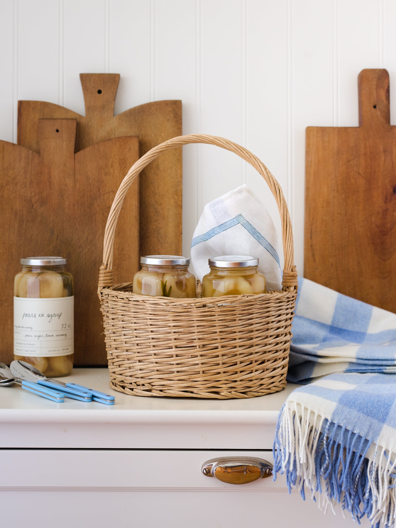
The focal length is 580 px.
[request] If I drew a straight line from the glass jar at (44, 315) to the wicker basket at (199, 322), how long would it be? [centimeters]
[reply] About 26.9 centimeters apart.
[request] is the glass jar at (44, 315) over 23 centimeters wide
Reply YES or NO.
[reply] NO
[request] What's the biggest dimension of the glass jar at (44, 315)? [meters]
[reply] 0.187 meters.
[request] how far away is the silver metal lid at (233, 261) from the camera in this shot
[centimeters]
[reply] The depth is 77.9 centimeters.
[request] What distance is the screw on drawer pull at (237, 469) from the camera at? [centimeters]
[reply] 74.7 centimeters or so.
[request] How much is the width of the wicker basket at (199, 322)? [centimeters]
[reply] About 25.4 centimeters.
